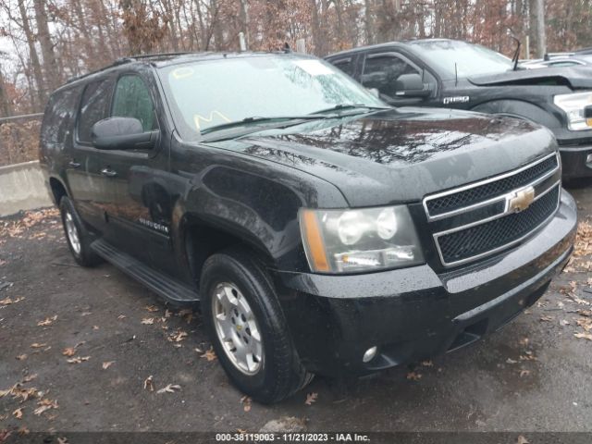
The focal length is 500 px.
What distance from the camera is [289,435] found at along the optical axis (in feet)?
8.28

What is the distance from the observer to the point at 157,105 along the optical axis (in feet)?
10.6

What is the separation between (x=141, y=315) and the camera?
163 inches

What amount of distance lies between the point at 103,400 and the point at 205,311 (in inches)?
32.9

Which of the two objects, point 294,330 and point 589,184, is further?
point 589,184

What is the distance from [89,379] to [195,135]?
174 cm

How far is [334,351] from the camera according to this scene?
2.15 meters

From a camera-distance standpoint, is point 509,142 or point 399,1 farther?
point 399,1

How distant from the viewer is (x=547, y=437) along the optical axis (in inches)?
92.1

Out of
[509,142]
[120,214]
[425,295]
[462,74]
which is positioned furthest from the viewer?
[462,74]

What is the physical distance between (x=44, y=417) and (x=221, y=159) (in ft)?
6.03

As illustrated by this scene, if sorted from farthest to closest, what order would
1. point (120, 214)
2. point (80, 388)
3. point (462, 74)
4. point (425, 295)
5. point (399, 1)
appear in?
1. point (399, 1)
2. point (462, 74)
3. point (120, 214)
4. point (80, 388)
5. point (425, 295)

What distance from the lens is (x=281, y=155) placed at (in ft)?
8.12

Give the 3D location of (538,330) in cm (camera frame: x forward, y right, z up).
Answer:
(324, 158, -71)

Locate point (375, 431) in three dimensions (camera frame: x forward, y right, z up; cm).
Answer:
(248, 39, -104)

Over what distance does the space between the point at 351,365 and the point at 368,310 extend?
30 centimetres

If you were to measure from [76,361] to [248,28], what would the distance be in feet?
48.8

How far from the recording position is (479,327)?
2.35 m

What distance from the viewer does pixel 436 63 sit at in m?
6.05

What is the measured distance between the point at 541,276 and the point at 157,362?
2.43 metres

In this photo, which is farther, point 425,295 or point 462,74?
point 462,74

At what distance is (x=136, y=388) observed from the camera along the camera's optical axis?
3090mm

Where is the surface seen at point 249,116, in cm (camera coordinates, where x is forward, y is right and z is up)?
(329, -31, 70)
